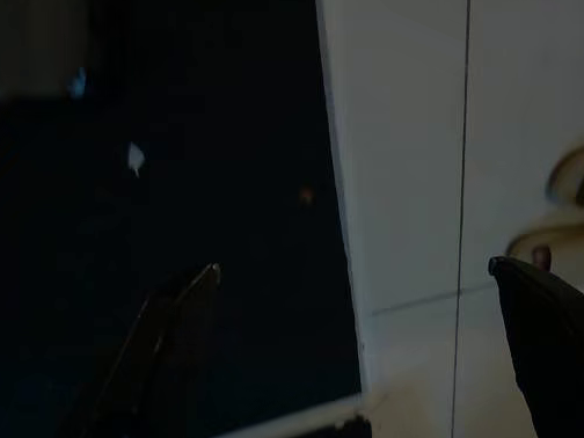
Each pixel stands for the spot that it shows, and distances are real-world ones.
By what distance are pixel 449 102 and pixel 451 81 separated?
0.030m

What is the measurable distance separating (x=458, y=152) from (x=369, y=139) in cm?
15.1

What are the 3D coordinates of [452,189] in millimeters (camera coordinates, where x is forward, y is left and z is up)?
(739, -257, 47)

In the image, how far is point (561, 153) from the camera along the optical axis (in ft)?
2.459

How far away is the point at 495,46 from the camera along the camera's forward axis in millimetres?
638

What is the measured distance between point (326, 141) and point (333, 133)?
0.015 m

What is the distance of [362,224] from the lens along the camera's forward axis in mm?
733

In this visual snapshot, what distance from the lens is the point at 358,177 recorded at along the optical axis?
0.695 m

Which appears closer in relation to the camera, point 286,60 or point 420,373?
point 286,60

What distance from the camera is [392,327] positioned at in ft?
2.768

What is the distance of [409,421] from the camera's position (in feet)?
3.174

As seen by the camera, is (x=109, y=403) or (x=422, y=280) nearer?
(x=109, y=403)

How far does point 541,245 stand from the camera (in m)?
0.801

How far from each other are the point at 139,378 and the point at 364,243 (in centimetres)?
69.3

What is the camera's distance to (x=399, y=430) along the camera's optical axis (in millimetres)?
975

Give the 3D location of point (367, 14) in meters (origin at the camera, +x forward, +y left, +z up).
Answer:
(0.585, -0.096, 0.259)

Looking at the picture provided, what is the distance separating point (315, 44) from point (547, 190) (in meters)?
0.479

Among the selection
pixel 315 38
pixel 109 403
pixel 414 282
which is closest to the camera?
pixel 109 403

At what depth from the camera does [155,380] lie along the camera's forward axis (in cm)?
7.3

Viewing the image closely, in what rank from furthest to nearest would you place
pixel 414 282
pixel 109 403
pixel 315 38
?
1. pixel 414 282
2. pixel 315 38
3. pixel 109 403

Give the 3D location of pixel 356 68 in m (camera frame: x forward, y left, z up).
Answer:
(0.618, -0.086, 0.200)

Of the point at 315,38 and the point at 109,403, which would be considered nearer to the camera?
the point at 109,403

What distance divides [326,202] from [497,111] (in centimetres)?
29.3
